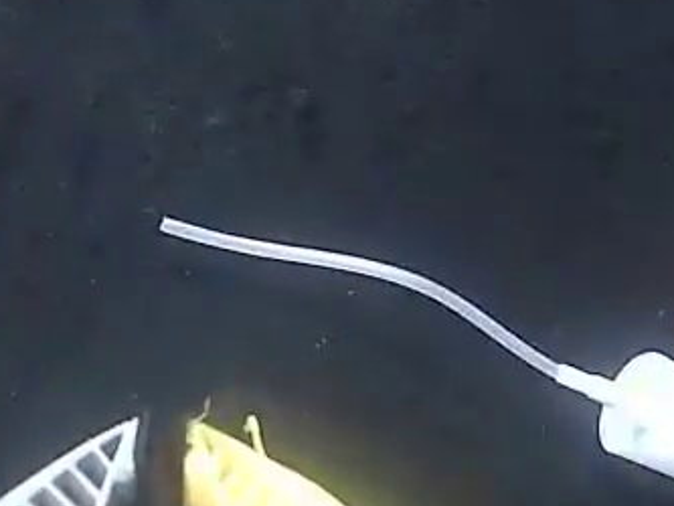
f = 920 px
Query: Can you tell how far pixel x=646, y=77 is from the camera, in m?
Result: around 0.263 metres
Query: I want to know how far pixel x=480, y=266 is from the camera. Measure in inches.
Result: around 8.8 inches
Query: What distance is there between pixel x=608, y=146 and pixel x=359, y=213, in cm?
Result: around 7.0 centimetres
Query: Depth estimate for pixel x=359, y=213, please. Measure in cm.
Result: around 22.6 centimetres
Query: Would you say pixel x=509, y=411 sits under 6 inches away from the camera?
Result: no
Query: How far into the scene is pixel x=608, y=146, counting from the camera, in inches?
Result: around 9.8 inches
